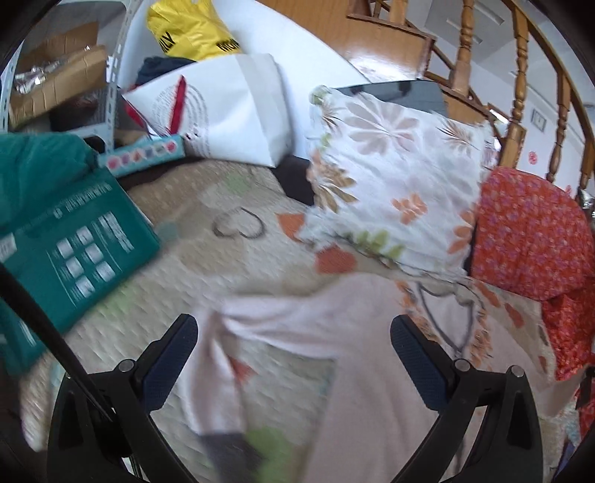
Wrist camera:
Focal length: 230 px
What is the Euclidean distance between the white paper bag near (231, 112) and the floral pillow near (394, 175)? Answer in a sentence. Going straight from the white paper bag near (231, 112) to the floral pillow near (394, 175) covers 402 mm.
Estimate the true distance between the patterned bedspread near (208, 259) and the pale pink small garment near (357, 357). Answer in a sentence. The patterned bedspread near (208, 259) and the pale pink small garment near (357, 357) sit about 274 mm from each other.
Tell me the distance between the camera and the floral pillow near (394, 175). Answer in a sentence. Seen from the camera, the floral pillow near (394, 175) lies at a depth of 437 mm.
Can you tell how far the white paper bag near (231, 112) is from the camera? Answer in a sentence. The distance from the camera to the white paper bag near (231, 112) is 461 mm.
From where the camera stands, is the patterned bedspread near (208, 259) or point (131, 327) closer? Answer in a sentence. Looking at the patterned bedspread near (208, 259) and point (131, 327), the camera sits closer to point (131, 327).
